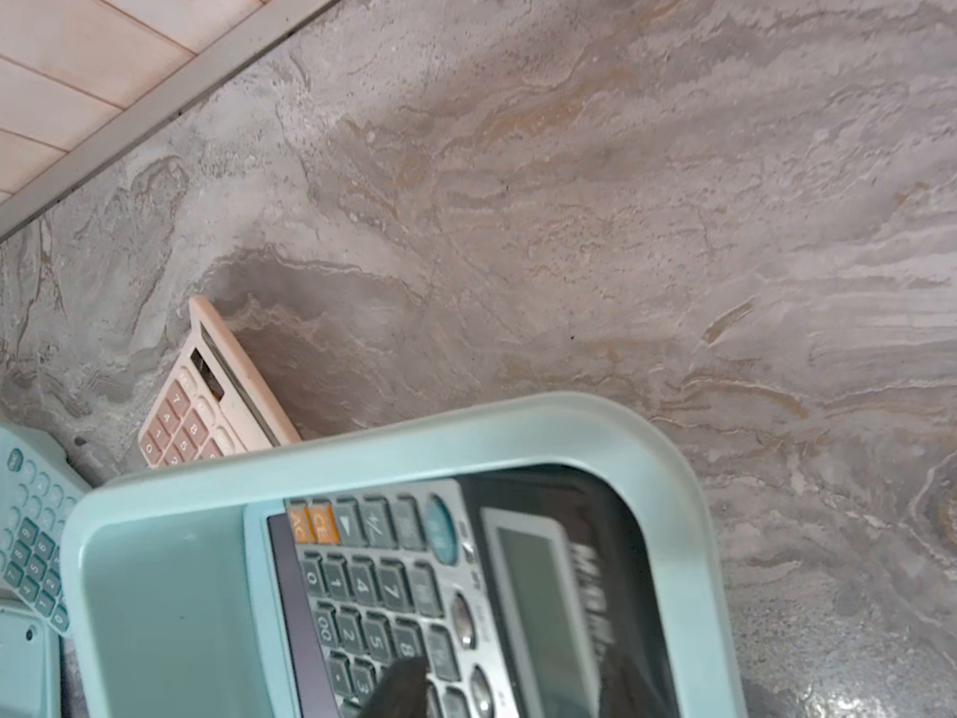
Query: In an image editor, if I drag the gripper horizontally until it overlaps the silver-and-black calculator at [352, 611], which direction, left or right, do I drag?
Result: left
Query: If this were one lens of a stereo pair, which would show the larger disparity between left and right images: the face-up pink calculator at [219, 414] or the silver-and-black calculator at [352, 611]?
Result: the silver-and-black calculator
